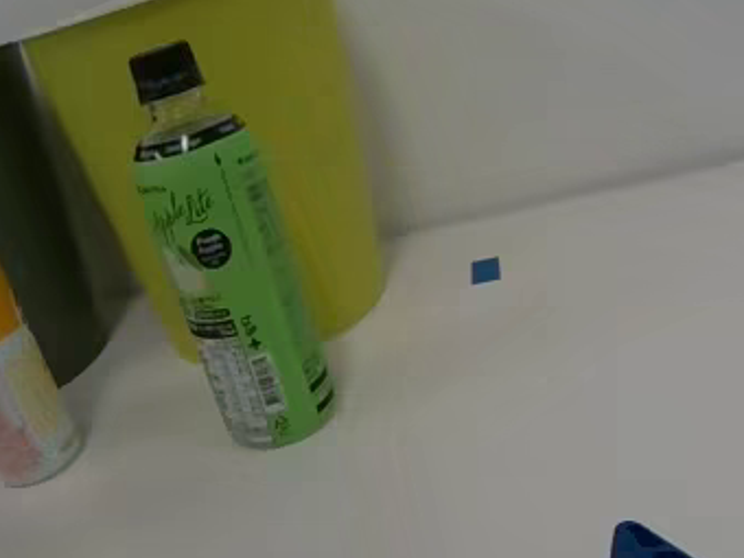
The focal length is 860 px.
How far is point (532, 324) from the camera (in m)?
0.495
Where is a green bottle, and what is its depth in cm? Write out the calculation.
Location: (204, 191)
Edge pixels: (158, 48), (286, 444)
Span in the image = √((286 - 158)² + (444 - 48)²) = 416 px
Physical span ≈ 20.7 cm
Depth = focal length × physical span / span in the image = 860 × 20.7 / 416 = 42.8 cm
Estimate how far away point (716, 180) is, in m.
0.608
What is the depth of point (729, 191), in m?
0.585
